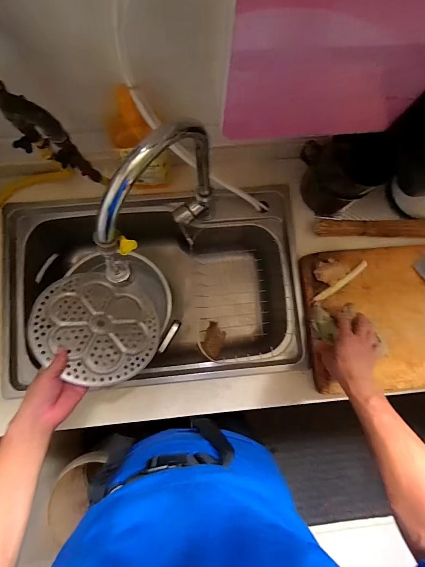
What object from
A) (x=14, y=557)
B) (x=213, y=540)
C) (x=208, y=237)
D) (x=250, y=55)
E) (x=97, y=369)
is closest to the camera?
(x=213, y=540)

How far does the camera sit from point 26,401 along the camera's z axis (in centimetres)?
47.1

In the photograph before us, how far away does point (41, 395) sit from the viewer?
0.480m

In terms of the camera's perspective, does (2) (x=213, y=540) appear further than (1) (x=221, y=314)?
No

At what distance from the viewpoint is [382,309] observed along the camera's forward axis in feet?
2.189

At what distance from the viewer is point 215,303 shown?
86.3cm

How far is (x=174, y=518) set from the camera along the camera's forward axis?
302mm

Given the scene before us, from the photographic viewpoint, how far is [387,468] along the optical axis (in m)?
0.407

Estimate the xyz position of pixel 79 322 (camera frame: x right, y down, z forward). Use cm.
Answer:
(-26.4, 7.7, 59.7)

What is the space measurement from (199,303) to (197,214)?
0.294 metres

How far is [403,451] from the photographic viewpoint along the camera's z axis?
0.409 metres

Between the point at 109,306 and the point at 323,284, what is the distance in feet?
1.521

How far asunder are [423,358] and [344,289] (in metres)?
0.226

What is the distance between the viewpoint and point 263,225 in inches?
29.01

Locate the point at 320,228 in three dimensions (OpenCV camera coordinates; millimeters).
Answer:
(246, -126, 688)

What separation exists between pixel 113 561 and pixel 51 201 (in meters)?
0.722

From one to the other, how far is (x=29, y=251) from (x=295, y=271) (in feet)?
2.032

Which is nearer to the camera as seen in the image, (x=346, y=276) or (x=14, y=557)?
(x=14, y=557)

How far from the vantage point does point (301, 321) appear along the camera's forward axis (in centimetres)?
69.2

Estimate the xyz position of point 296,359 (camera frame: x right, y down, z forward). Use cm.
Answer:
(18.9, 17.0, 67.7)

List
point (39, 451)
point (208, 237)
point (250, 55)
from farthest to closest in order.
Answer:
1. point (208, 237)
2. point (250, 55)
3. point (39, 451)

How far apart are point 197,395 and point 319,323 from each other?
12.51 inches

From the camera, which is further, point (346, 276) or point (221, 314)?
point (221, 314)
